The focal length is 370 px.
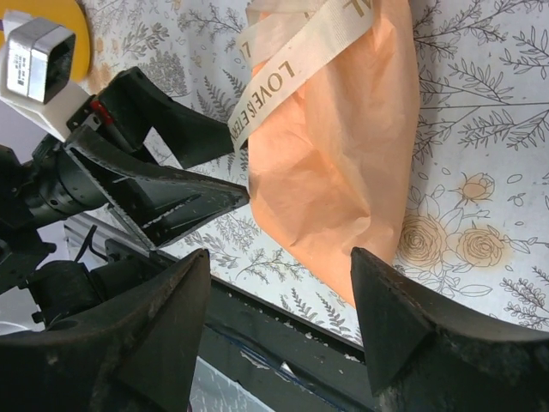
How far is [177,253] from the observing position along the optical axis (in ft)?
1.615

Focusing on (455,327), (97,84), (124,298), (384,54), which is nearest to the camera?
(455,327)

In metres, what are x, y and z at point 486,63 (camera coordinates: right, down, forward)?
(0.124, -0.083, 0.213)

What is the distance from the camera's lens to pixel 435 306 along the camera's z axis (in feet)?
0.277

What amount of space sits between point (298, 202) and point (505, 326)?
19.9 cm

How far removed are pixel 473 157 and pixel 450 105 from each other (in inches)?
1.41

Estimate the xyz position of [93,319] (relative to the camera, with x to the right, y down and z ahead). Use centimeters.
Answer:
(-3.9, 2.4, 7.9)

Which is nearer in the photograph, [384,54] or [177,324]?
[177,324]

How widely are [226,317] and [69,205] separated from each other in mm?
224

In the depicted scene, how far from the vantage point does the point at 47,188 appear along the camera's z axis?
0.286 meters

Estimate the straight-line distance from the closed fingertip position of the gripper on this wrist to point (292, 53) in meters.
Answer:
0.127

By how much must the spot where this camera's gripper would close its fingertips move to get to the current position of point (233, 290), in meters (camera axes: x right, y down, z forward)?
(-0.049, 0.077, 0.278)

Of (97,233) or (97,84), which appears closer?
(97,84)

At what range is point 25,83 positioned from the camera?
232 millimetres

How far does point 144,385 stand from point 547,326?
0.242 metres

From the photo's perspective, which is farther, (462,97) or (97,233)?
(97,233)

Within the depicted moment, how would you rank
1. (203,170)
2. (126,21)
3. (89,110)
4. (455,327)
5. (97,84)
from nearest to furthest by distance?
(455,327), (89,110), (203,170), (126,21), (97,84)

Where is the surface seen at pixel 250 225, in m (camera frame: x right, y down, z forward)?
(-0.024, 0.020, 0.381)

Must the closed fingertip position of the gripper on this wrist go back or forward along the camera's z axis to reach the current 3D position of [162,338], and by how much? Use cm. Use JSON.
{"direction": "back", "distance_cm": 5.8}

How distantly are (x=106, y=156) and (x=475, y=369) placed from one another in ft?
0.776

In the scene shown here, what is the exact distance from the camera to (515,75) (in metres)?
0.205

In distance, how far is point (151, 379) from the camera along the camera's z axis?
83 mm

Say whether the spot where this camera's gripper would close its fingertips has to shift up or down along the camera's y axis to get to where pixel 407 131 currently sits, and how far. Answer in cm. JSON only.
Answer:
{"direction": "up", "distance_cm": 6.1}

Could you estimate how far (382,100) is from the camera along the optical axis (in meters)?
0.204

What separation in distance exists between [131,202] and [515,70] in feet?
0.829

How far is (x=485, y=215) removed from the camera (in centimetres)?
23.1

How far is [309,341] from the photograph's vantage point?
14.12 inches
